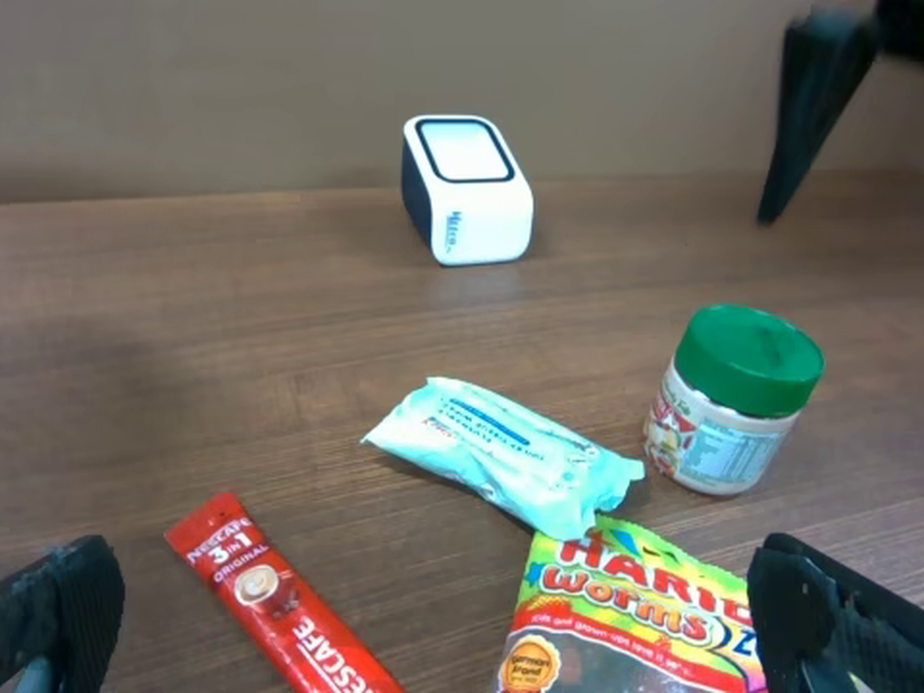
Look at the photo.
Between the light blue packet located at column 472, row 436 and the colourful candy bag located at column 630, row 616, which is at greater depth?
light blue packet
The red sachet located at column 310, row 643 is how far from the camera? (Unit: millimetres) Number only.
241
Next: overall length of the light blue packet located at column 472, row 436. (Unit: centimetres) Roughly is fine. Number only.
12
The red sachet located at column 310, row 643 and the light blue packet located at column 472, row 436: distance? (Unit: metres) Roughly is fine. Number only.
0.13
